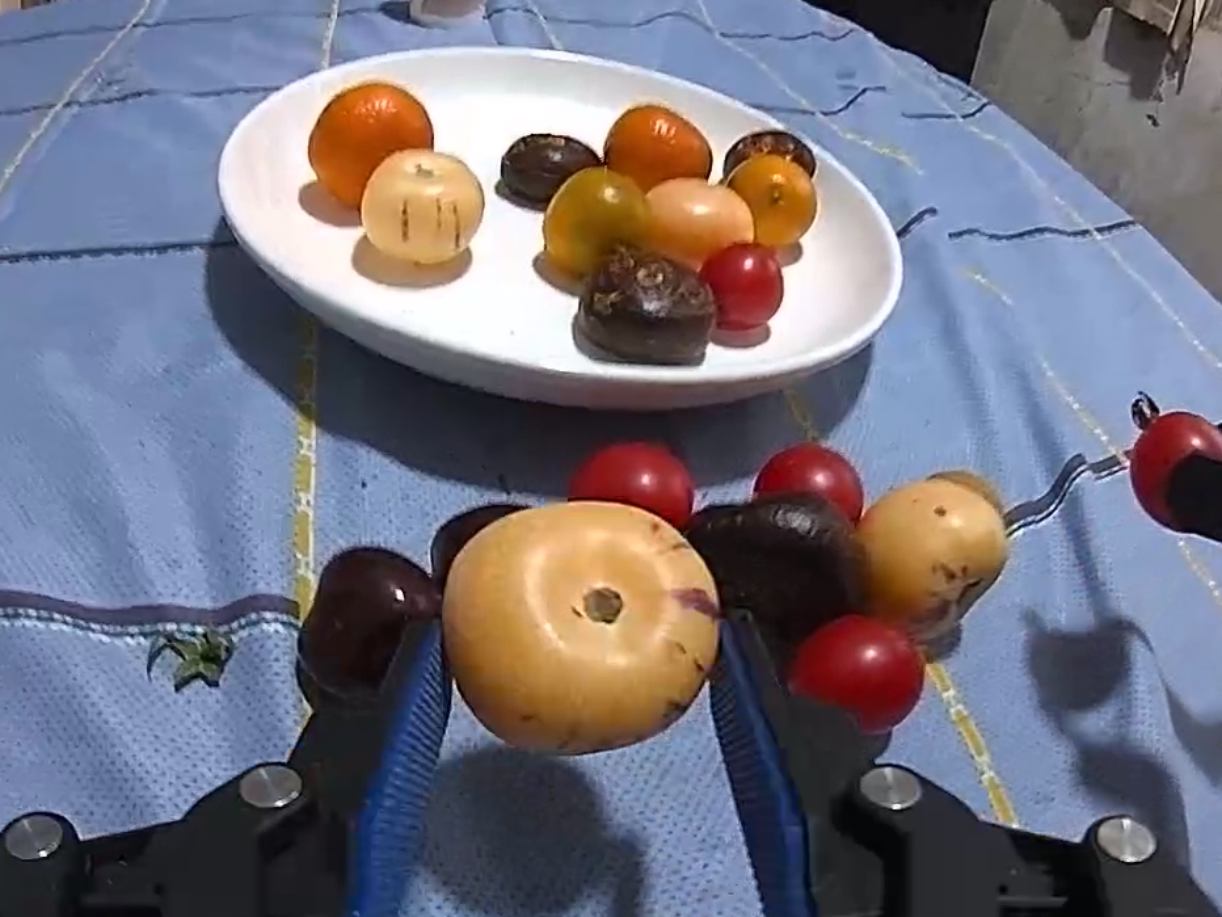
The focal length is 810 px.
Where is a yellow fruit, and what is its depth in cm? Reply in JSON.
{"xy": [584, 623], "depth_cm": 10.8}
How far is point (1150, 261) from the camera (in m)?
0.41
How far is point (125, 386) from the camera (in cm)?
21.9
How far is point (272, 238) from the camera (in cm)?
24.7
